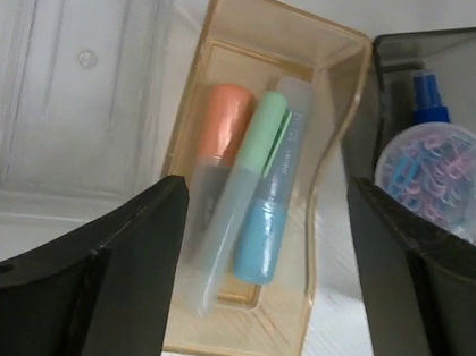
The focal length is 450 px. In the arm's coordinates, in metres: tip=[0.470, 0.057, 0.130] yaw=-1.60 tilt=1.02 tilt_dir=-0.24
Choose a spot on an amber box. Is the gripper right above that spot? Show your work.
Amber box: pixel (291, 13)
Going straight down, the gripper lands at: (215, 183)
Error right in the picture: about 0.025 m
Error up in the picture: about 0.079 m
Picture right, in the arm's axes = (cos(yaw), sin(yaw)) = (cos(-1.60), sin(-1.60)) = (-0.029, -1.000)
Picture up, in the arm's axes = (-sin(yaw), cos(yaw)) = (1.000, -0.029)
Move = error right * picture right + error up * picture up = 0.025 * (-0.029, -1.000) + 0.079 * (1.000, -0.029) = (0.078, -0.027) m
New position = tip + move = (0.470, 0.057) + (0.078, -0.027) = (0.548, 0.030) m
Length of the move = sqrt(0.078^2 + (-0.027)^2) = 0.083 m
Lined up (within 0.02 m)? 0.083 >= 0.02, so no
